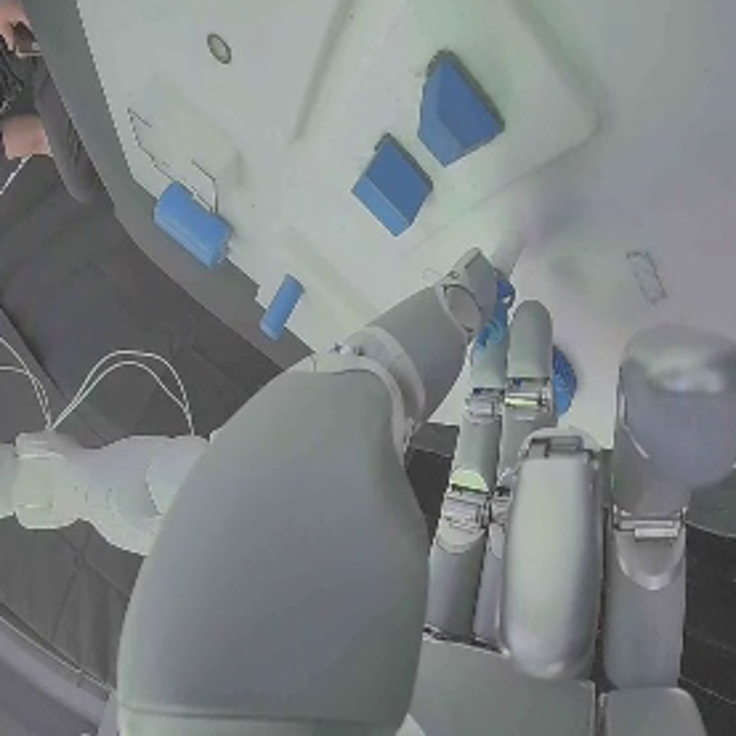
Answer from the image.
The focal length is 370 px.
Input: For this photo, is the spot at pixel (x=368, y=57) or the spot at pixel (x=267, y=203) closer to the camera?
Output: the spot at pixel (x=368, y=57)
Input: Report the depth value at the spot at pixel (x=460, y=150).
Output: 3.3 inches
Input: dist the spot at pixel (x=126, y=402) to the spot at pixel (x=368, y=57)?
Output: 54.2 inches
